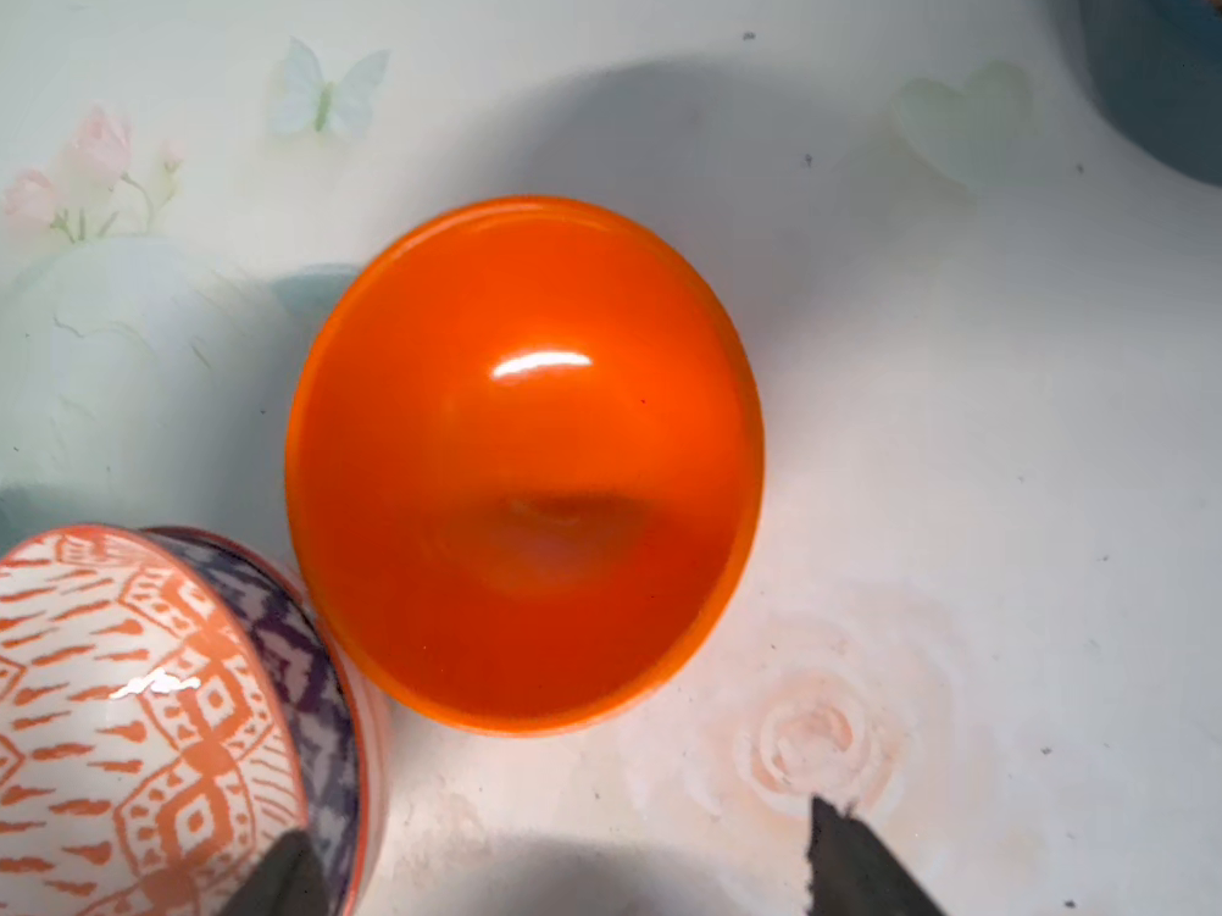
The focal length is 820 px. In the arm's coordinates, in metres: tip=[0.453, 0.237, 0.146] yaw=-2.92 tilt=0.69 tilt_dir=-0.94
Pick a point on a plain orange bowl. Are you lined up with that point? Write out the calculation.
Plain orange bowl: at (527, 459)
Spot straight below the gripper: (704, 675)
Error right in the image ≈ -0.046 m
Error up in the image ≈ 0.054 m
Image right, in the arm's axes = (cos(yaw), sin(yaw)) = (cos(-2.92), sin(-2.92)) = (-0.976, -0.220)
Image up, in the arm's axes = (-sin(yaw), cos(yaw)) = (0.220, -0.976)
Move = error right × image right + error up × image up = -0.046 × (-0.976, -0.220) + 0.054 × (0.220, -0.976) = (0.057, -0.043) m
Target = tip + move = (0.453, 0.237) + (0.057, -0.043) = (0.510, 0.194) m
Distance to move = √(0.057² + (-0.043)²) = 0.071 m
Lined up (within 0.02 m)? 0.071 ≥ 0.02, so no
